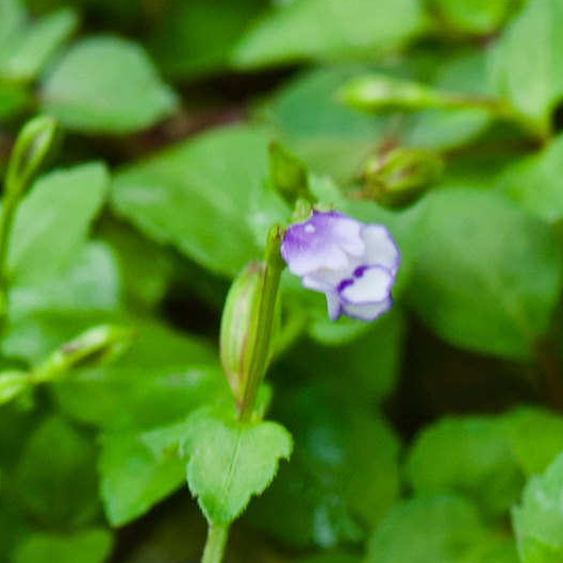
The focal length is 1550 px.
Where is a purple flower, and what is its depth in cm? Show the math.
Pixel: (344, 263)
Endpoints: (290, 226), (392, 299)
Size in the image = sqrt((392 - 290)**2 + (299 - 226)**2) = 125 px
Real size ~ 1.0 cm
Depth = focal length * real size / size in the image = 1550 * 1.0 / 125 = 12.4 cm
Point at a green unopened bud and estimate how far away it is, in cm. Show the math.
Pixel: (241, 327)
Endpoints: (237, 406), (251, 263)
Size in the image = sqrt((251 - 237)**2 + (406 - 263)**2) = 144 px
Real size ~ 1.3 cm
Depth = focal length * real size / size in the image = 1550 * 1.3 / 144 = 14.0 cm
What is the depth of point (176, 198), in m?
0.181
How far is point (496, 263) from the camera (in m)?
0.177
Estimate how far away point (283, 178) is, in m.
0.148
